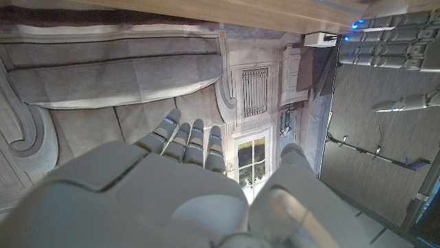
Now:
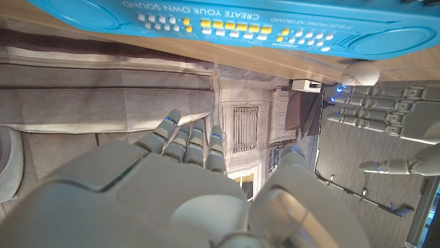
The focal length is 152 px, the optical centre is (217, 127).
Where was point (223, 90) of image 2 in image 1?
[230, 53]
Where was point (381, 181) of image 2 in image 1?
[397, 138]
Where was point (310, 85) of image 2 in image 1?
[324, 38]
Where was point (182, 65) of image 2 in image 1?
[186, 28]
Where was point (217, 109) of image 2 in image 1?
[226, 73]
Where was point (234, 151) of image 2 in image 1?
[245, 115]
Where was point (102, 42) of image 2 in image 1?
[104, 10]
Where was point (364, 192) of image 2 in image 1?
[377, 150]
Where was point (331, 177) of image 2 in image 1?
[344, 138]
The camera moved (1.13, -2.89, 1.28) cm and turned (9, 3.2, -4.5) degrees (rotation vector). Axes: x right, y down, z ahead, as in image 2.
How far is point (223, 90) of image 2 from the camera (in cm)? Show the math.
Match in image 1: (230, 53)
Lens distortion: small, but non-square pixels can throw off triangulation
Depth by eye ≈ 61.0 cm
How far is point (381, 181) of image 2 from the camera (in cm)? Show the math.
Match in image 1: (397, 138)
Lens distortion: small, but non-square pixels can throw off triangulation
Depth by eye ≈ 137.6 cm
